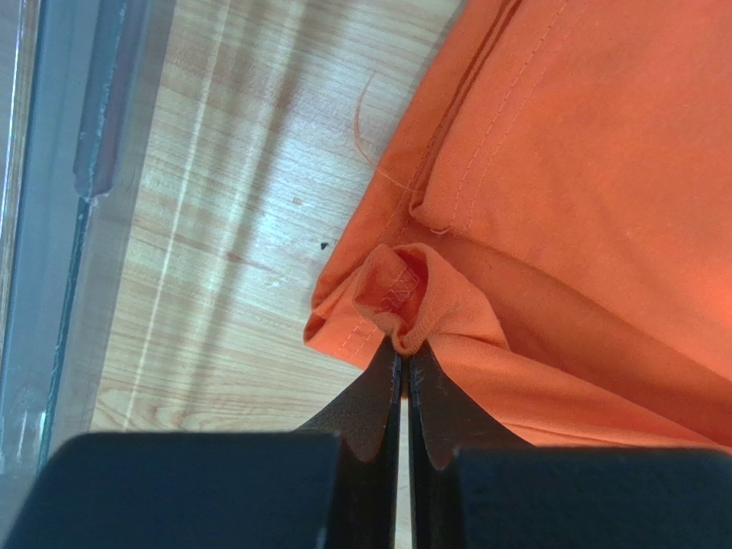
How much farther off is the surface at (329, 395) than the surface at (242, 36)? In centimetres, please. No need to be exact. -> 5 cm
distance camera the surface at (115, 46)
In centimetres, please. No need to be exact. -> 16 cm
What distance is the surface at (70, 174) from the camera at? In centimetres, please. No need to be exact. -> 18 cm
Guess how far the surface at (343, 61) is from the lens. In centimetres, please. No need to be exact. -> 16 cm
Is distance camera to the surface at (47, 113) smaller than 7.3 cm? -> no
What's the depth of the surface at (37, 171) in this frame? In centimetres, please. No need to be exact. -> 18 cm
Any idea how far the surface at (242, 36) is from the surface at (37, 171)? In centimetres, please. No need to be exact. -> 8 cm
